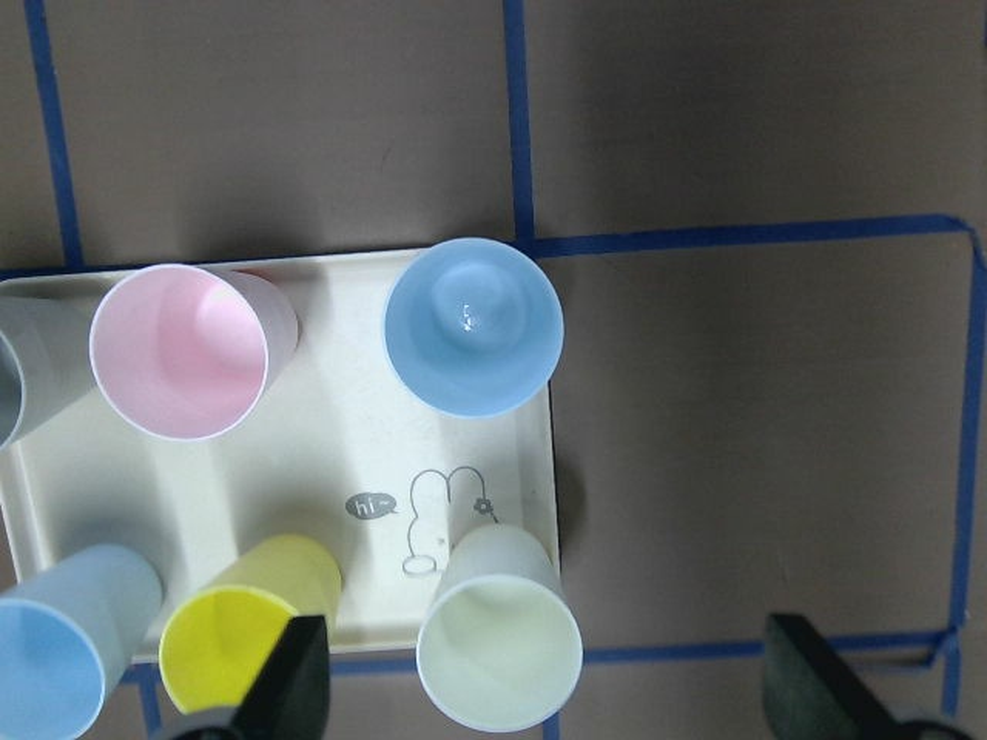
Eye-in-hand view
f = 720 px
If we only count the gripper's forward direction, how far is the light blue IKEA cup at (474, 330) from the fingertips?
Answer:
Roughly 23 cm
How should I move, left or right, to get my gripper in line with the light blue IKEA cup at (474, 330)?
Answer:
Left
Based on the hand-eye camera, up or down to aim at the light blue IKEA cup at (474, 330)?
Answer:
Up
